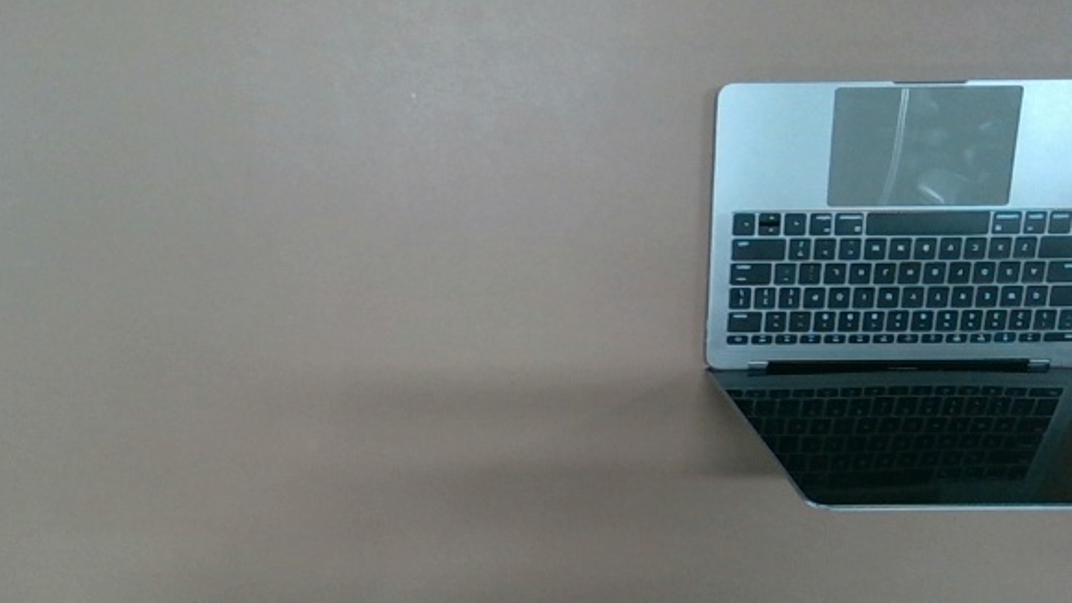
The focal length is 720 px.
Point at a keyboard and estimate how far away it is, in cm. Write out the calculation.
Location: (954, 275)
Edge pixels: (898, 212), (898, 342)
Size in the image = 342 - 212 = 130 px
Physical size ≈ 9.9 cm
Depth = focal length * physical size / size in the image = 720 * 9.9 / 130 = 54.8 cm
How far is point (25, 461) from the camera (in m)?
0.586
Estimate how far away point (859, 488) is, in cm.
38.6
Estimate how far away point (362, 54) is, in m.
0.518
